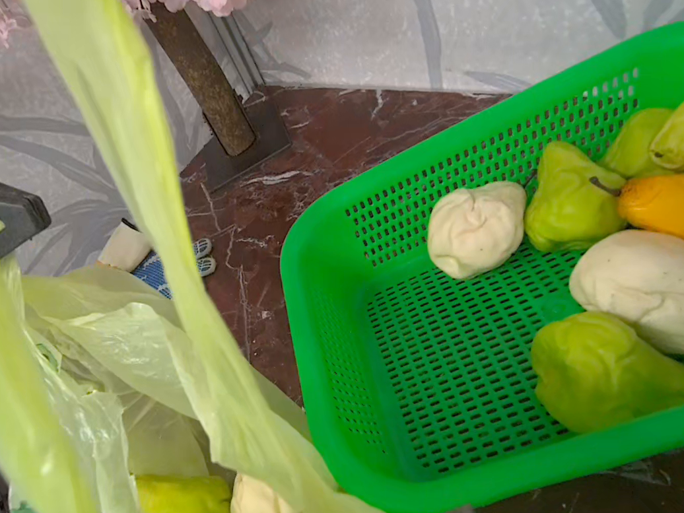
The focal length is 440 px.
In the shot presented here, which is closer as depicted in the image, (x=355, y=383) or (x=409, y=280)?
(x=355, y=383)

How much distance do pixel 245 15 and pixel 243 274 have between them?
0.48 meters

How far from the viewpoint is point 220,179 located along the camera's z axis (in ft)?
2.27

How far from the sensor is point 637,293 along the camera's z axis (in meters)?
0.30

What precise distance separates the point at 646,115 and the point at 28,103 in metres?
0.74

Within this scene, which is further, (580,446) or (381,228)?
(381,228)

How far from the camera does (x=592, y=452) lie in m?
0.23

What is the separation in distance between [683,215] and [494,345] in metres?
0.14

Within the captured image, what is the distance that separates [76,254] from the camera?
71.6 centimetres

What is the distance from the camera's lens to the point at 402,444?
0.35 m

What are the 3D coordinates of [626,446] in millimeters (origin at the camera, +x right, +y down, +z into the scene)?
(129, 83, 228)

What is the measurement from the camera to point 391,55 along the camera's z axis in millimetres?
672

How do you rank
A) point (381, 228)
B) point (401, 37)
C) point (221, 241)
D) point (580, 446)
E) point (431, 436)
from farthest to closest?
point (401, 37) > point (221, 241) > point (381, 228) > point (431, 436) > point (580, 446)

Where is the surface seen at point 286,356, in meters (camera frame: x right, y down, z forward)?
(-0.059, 0.095, 0.446)

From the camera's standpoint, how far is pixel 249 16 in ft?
2.56

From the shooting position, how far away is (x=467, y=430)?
347 mm

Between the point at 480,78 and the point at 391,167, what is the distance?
27.8cm

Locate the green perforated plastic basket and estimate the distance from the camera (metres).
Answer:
(305,311), 0.344 metres
